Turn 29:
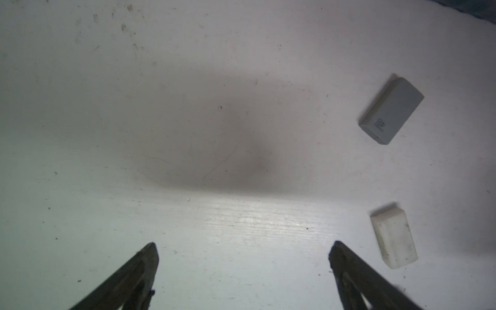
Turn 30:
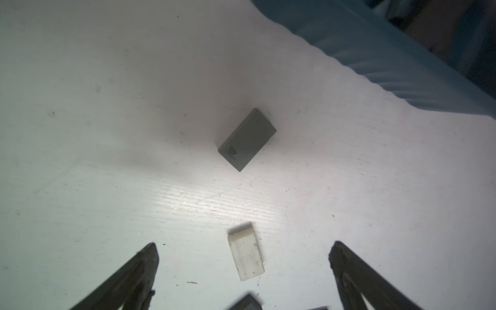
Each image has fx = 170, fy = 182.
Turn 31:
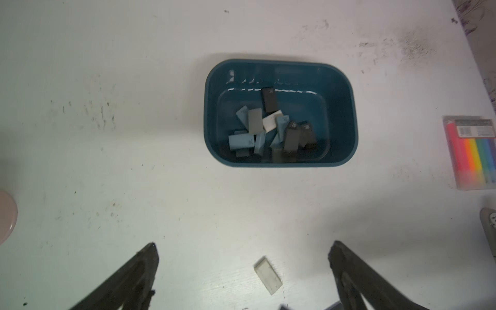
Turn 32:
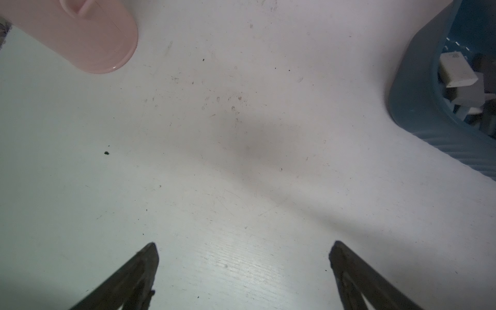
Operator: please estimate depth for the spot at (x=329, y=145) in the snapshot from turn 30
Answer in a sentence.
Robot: The camera is 15.9 cm from the spot at (x=329, y=145) in the snapshot from turn 30.
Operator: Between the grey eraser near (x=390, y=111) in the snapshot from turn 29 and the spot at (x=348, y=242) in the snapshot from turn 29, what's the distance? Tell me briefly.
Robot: Best guess: 10.9 cm.
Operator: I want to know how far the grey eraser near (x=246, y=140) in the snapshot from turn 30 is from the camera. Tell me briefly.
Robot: About 13.7 cm.
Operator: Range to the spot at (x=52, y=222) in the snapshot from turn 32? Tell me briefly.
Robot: 19.7 cm from the camera.
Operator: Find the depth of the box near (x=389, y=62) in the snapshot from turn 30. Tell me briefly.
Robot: Somewhere near 10.2 cm.
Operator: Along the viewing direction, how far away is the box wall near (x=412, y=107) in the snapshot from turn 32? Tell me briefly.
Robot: Roughly 18.6 cm from the viewpoint.
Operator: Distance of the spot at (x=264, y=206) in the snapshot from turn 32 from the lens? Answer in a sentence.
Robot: Its depth is about 21.0 cm.
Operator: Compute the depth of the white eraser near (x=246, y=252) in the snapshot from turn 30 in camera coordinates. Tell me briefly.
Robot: Roughly 15.8 cm from the viewpoint.
